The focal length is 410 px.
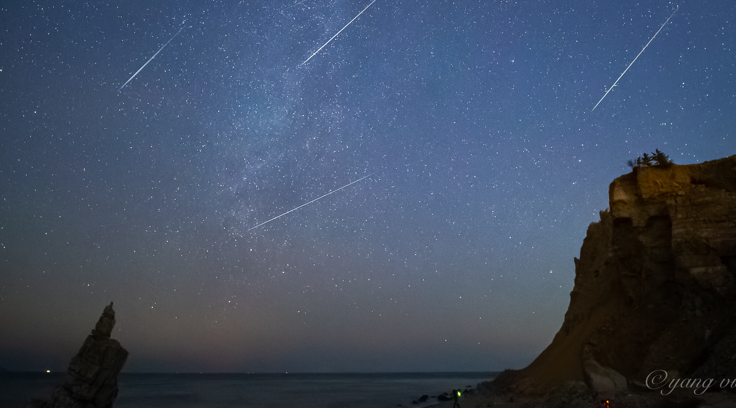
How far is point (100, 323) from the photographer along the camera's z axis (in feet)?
75.5

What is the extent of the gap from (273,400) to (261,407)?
1348 cm

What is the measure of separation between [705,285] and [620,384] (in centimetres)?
743

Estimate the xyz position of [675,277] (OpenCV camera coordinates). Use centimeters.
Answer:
(1897, 451, 2476)

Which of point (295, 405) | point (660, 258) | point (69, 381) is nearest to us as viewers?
point (69, 381)

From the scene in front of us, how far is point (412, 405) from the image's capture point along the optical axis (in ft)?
192

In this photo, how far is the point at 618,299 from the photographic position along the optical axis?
2871 centimetres

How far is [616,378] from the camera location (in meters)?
23.4

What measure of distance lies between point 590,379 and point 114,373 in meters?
27.2

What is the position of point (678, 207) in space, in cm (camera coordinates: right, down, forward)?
(1945, 24, 2513)

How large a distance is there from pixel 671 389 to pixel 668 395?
195 cm

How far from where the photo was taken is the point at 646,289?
2611 centimetres

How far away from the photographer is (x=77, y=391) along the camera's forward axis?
2132cm

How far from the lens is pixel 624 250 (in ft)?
91.9

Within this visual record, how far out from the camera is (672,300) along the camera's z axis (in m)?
24.7

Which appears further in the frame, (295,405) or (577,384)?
(295,405)

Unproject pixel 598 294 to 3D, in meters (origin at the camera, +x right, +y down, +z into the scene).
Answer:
(17.72, 6.92, 30.90)

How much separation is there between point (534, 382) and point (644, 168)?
665 inches

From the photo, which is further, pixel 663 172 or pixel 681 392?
pixel 663 172

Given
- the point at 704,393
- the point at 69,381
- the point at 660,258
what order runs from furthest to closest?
1. the point at 660,258
2. the point at 69,381
3. the point at 704,393

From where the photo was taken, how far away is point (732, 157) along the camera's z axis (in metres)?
24.6

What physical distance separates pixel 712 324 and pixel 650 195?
29.2 feet

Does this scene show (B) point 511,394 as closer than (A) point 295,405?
Yes
